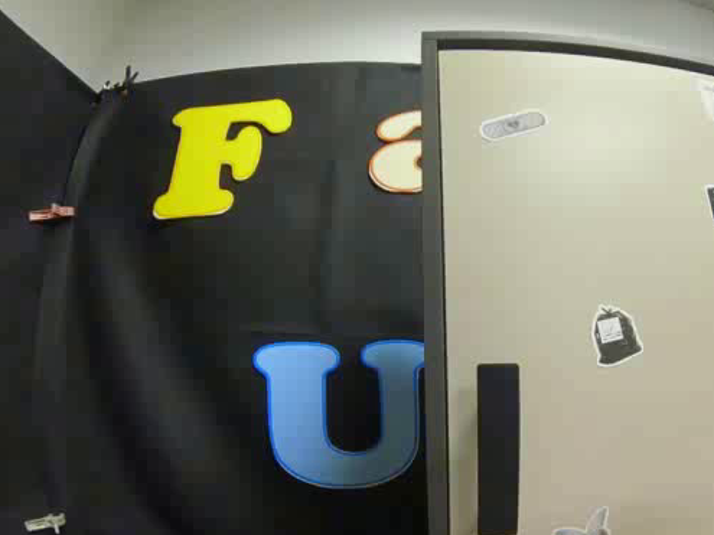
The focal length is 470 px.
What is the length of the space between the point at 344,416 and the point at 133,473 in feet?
1.466

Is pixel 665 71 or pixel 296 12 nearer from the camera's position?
pixel 665 71

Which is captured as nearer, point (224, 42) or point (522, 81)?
point (522, 81)

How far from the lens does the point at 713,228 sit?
0.296 metres

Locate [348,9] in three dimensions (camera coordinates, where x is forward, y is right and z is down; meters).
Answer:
(1.070, -0.057, -0.797)

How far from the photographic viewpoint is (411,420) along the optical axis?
809 mm

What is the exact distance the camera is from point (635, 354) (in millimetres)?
292

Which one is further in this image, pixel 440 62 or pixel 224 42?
pixel 224 42

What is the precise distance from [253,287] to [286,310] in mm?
83

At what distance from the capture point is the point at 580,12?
2.847 feet

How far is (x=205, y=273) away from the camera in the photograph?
0.870m

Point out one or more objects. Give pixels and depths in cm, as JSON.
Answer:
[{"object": "black vertical bar handle", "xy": [498, 449], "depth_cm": 28.2}]

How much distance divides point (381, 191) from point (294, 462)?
2.052 feet

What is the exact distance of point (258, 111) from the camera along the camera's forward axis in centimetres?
98.1

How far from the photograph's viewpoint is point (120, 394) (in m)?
0.778

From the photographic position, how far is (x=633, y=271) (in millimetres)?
308

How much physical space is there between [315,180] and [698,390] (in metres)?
0.810

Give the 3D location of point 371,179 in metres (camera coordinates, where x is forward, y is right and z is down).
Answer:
(0.939, 0.025, -0.207)
